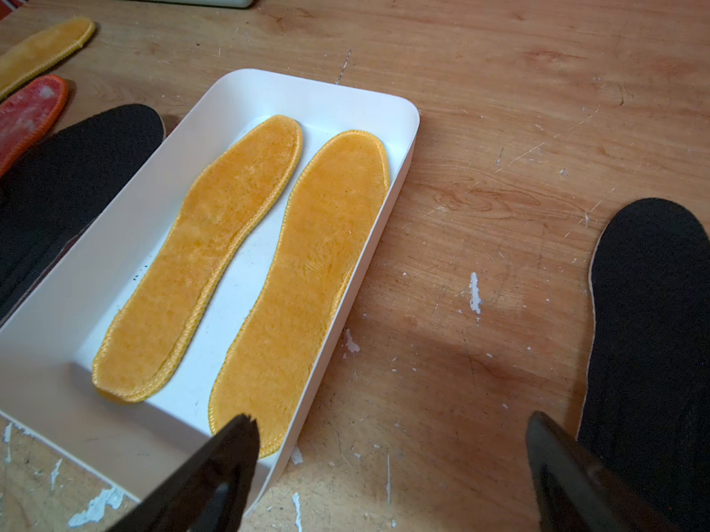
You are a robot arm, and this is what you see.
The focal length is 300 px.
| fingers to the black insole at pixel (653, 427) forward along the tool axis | 4.5 centimeters |
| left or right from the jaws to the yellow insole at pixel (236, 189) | left |
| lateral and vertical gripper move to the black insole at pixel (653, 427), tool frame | 14.3 centimeters right, 6.1 centimeters down |
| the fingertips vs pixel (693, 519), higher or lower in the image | higher |
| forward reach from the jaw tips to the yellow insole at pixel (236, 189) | 18.0 centimeters |
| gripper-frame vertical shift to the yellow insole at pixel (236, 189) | 2.6 centimeters up |
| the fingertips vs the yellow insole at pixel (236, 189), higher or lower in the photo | lower |
